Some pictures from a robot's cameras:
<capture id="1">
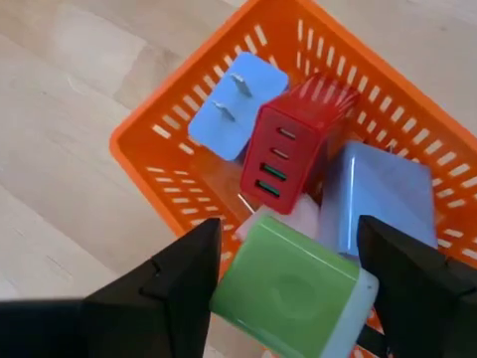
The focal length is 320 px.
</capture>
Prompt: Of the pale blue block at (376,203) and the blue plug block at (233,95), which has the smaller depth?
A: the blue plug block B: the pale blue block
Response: B: the pale blue block

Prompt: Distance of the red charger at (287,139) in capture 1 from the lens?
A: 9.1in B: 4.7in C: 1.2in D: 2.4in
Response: B: 4.7in

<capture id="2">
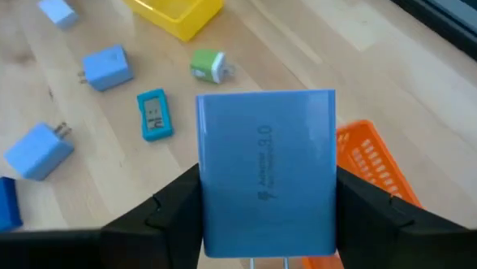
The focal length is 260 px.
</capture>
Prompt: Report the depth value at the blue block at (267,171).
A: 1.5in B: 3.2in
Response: B: 3.2in

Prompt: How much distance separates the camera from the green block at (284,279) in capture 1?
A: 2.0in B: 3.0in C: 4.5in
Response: B: 3.0in

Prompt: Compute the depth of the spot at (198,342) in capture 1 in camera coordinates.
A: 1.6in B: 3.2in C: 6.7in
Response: B: 3.2in

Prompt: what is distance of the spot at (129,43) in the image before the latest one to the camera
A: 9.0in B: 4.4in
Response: A: 9.0in

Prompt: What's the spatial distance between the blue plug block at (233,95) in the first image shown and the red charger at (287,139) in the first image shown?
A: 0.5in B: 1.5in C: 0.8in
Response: B: 1.5in

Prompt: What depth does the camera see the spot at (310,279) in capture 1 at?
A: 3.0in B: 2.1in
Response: A: 3.0in

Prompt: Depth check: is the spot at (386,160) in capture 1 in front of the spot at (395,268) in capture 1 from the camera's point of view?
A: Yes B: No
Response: B: No

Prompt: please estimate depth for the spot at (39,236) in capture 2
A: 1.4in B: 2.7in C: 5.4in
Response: A: 1.4in

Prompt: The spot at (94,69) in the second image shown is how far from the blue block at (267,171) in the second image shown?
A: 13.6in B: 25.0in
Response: A: 13.6in

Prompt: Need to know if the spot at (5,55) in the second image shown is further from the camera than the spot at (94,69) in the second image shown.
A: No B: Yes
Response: B: Yes

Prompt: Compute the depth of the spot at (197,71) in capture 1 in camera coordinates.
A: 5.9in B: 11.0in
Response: A: 5.9in

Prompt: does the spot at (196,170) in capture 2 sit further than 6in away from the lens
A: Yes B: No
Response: B: No

